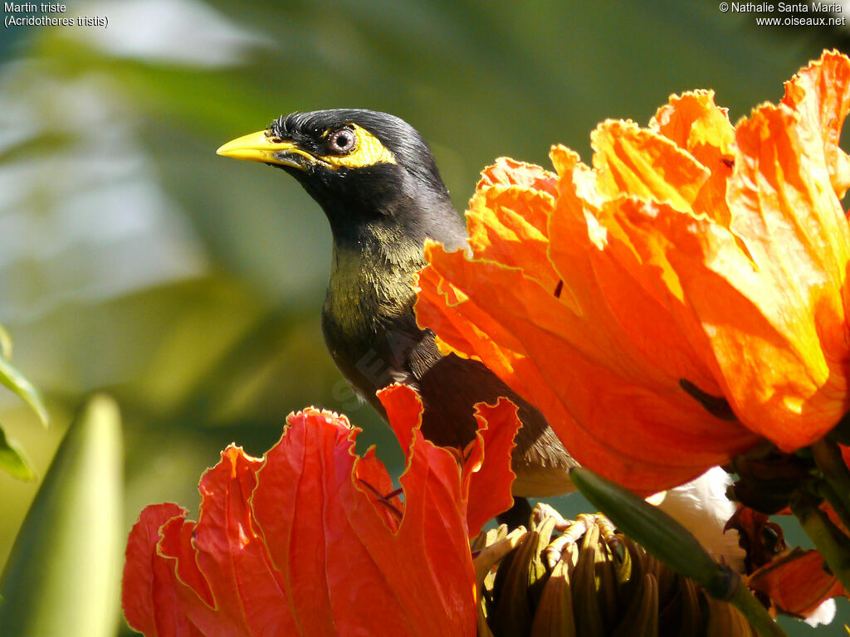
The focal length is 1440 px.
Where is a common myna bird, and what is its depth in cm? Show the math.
Position in the image: (381, 276)
Edge pixels: (306, 113), (527, 521)
Span in pixels = sqrt((527 - 306)^2 + (521 - 113)^2) = 464 px
Actual span: about 12.5 cm
Depth = focal length * actual span / span in pixels = 1440 * 12.5 / 464 = 38.8 cm
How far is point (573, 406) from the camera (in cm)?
19.2
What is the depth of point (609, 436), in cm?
19.1
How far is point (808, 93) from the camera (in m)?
0.190
